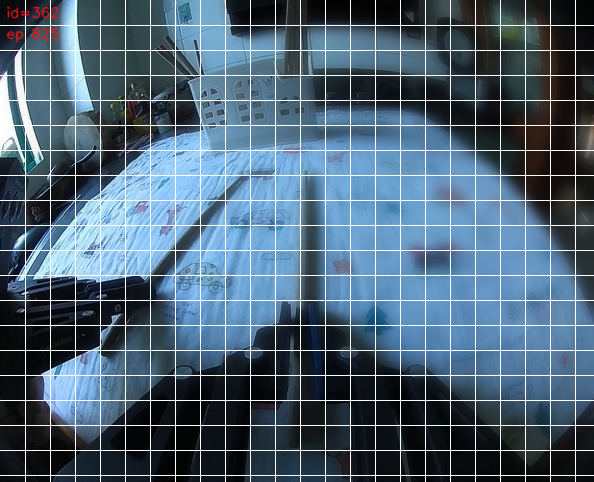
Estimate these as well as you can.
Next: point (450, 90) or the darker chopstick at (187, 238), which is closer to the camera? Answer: the darker chopstick at (187, 238)
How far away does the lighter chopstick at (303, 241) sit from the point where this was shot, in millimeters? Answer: approx. 165 mm
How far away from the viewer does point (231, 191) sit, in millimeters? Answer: approx. 238 mm
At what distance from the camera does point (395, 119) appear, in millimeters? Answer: approx. 410 mm
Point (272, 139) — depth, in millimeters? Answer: approx. 327 mm
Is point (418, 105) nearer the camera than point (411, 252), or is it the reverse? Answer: point (411, 252)
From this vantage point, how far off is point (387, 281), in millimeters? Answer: approx. 137 mm
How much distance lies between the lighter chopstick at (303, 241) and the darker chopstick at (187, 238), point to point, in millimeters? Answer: approx. 107 mm
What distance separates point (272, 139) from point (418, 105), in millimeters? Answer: approx. 682 mm
